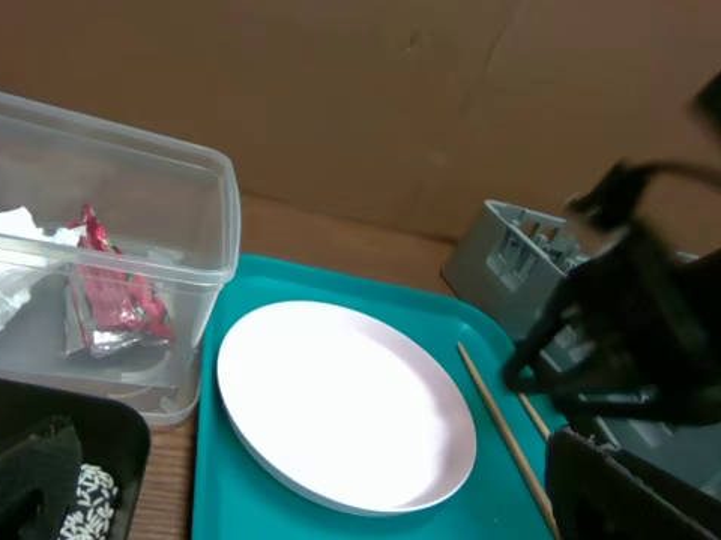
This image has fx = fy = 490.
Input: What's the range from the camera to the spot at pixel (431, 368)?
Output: about 15.7 inches
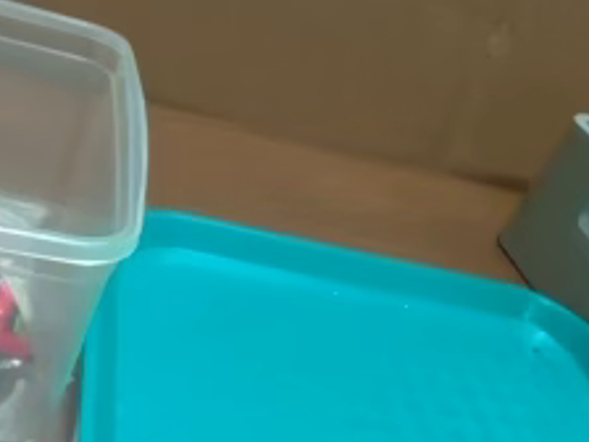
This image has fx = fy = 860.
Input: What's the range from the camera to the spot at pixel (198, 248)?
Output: about 18.0 inches
